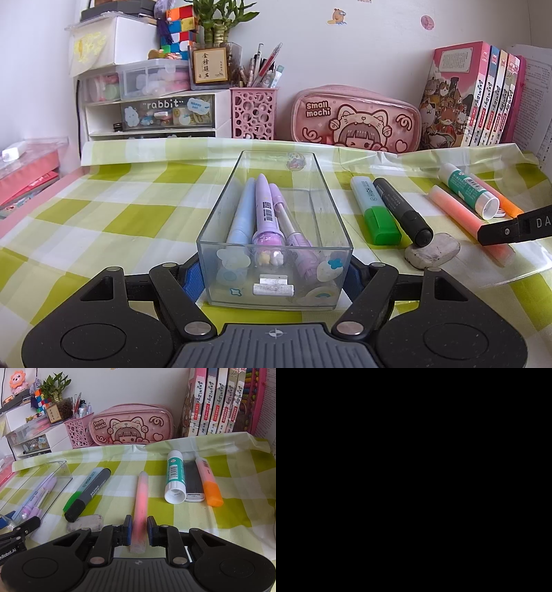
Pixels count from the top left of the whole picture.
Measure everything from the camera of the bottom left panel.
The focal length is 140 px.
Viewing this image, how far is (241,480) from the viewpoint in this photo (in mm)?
205

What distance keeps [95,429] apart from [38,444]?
7.42 inches

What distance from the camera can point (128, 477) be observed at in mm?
258

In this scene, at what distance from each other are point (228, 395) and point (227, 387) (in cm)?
1.5

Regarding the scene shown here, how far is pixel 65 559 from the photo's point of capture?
51 millimetres

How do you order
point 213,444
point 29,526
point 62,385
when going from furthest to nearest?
point 62,385
point 213,444
point 29,526

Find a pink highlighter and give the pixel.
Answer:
(141,498)

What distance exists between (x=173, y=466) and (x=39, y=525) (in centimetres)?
23.6

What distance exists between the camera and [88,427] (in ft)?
1.335

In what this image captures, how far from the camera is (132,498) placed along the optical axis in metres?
0.213

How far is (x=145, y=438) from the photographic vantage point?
35.1 cm

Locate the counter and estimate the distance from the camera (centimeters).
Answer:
(241,517), 14.8 centimeters

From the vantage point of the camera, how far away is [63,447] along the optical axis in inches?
15.49

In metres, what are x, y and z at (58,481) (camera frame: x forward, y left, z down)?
(0.277, 0.174, 0.002)

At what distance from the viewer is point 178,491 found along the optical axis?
178mm

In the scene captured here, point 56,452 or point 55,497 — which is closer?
point 55,497

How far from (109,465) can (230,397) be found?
0.928 ft

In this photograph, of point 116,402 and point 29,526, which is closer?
point 29,526

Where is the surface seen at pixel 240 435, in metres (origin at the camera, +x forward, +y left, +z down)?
(0.199, -0.186, -0.084)
